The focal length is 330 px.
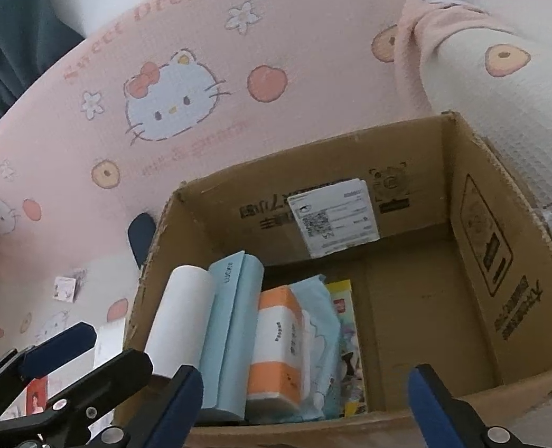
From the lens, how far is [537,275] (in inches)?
5.99

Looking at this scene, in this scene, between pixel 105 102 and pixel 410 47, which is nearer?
pixel 410 47

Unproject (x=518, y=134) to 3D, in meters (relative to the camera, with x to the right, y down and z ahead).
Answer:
(0.211, -0.092, 0.224)

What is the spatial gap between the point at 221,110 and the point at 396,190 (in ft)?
1.169

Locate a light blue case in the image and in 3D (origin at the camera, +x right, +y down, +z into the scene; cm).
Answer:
[230, 341], at (-3.7, 8.9, 23.7)

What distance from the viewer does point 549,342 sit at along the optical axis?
13.4 centimetres

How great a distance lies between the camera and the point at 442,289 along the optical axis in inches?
13.28

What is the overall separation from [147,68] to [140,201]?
10.46 inches

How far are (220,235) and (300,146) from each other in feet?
0.440

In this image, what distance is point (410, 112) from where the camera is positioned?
1.470ft

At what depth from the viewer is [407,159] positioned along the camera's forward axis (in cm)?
29.4

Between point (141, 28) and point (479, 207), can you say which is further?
point (141, 28)

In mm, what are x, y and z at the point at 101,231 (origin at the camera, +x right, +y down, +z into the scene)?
(-394, 2, 656)

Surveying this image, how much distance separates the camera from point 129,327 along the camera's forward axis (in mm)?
223

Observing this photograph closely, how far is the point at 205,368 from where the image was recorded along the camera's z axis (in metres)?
0.219

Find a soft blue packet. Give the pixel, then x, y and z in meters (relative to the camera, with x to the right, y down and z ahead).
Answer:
[320, 331], at (0.042, 0.101, 0.294)

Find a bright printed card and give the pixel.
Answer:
(347, 315)

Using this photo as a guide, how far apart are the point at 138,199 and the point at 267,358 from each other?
49.6 cm

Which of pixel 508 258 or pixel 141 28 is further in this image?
pixel 141 28

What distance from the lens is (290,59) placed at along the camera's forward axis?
492mm
